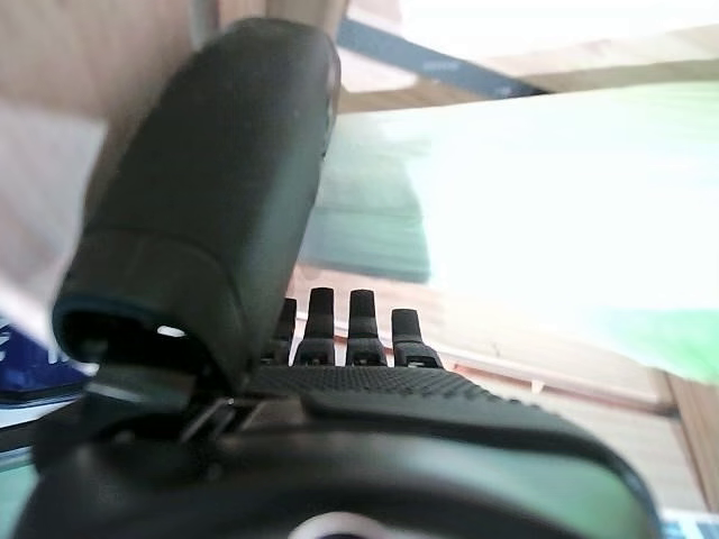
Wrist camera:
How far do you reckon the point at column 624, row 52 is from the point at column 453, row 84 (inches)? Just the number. 2.6
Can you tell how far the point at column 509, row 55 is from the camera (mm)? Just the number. 138
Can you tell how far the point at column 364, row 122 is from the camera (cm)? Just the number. 14.2
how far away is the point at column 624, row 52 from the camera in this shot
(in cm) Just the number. 13.1
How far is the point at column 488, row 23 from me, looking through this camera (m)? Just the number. 0.131
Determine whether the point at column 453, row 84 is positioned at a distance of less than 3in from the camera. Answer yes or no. no
